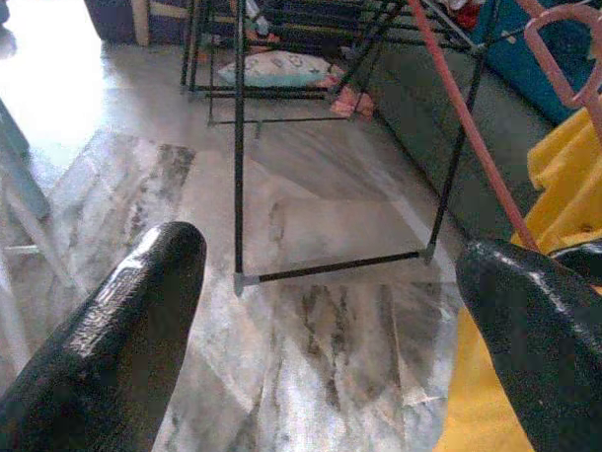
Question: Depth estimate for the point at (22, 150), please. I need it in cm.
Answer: 101.2 centimeters

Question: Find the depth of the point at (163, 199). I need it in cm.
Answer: 103.9 centimeters

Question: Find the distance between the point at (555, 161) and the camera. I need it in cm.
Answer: 50.8 centimeters

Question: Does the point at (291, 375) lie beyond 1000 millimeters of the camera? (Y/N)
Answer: N

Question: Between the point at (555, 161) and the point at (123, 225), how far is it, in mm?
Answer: 878 millimeters

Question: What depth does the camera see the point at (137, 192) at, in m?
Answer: 1.034 meters

